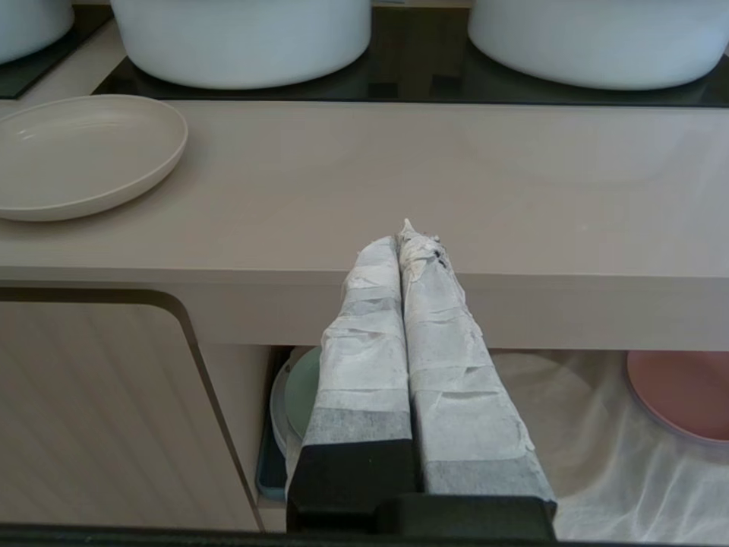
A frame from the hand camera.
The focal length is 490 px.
depth excess of the spot at pixel column 264, row 76 over the beige plate at column 66, row 155 (centimeters): 8.6
lens-to-pale green plate at column 303, row 387 distance (centimeters): 74.2
extra camera distance the pink plate at column 698, row 396 compared to the spot at pixel column 342, row 259 (centimeters): 38.5
the spot at pixel column 183, row 380 camera range (centimeters): 43.8
the spot at pixel column 35, row 114 camera distance (centimeters): 47.1
the spot at pixel column 264, row 430 vs the spot at pixel column 623, row 239 nearer camera: spot at pixel column 623, row 239
